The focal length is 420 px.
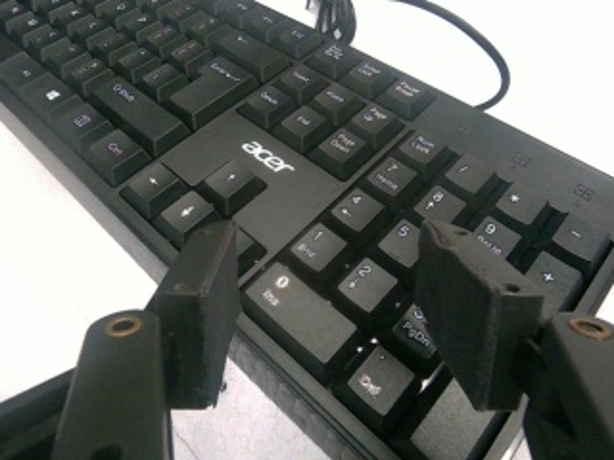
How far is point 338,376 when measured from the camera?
0.11 metres

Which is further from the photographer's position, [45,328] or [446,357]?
[45,328]

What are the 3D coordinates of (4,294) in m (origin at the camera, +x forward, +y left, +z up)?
(0.139, 0.104, -0.022)

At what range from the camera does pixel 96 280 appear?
0.14 metres

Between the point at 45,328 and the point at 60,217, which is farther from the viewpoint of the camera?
the point at 60,217

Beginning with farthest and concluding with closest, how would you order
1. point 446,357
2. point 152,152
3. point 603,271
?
point 152,152 → point 603,271 → point 446,357

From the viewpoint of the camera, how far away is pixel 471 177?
0.469 ft

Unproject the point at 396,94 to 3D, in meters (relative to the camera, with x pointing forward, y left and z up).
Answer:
(0.168, -0.035, 0.054)

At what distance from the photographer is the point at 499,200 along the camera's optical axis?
0.14 m

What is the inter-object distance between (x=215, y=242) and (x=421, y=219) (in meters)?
0.07

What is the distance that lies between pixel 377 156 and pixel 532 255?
0.199ft

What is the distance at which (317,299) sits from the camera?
119 millimetres

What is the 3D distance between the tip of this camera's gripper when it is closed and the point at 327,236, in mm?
18

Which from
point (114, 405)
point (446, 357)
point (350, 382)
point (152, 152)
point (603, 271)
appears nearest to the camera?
point (114, 405)

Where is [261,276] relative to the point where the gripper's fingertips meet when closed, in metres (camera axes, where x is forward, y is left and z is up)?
(0.011, 0.018, -0.008)

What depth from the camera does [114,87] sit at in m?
0.17

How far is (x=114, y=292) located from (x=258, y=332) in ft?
0.19

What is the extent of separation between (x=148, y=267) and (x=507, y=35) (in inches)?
8.87

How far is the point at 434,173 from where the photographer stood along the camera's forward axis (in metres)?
0.15

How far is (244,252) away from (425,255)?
2.31 inches

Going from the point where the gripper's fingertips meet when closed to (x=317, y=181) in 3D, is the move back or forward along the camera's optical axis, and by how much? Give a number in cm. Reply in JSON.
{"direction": "forward", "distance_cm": 3.5}

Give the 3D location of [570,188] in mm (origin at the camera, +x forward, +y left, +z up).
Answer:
(144, -89, 14)

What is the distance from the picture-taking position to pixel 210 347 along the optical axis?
7.2 centimetres

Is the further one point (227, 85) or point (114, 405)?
point (227, 85)

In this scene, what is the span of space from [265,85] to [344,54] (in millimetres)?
38

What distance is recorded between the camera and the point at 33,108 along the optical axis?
0.17 metres

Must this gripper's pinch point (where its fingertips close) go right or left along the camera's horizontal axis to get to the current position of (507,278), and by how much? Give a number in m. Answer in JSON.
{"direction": "right", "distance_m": 0.029}
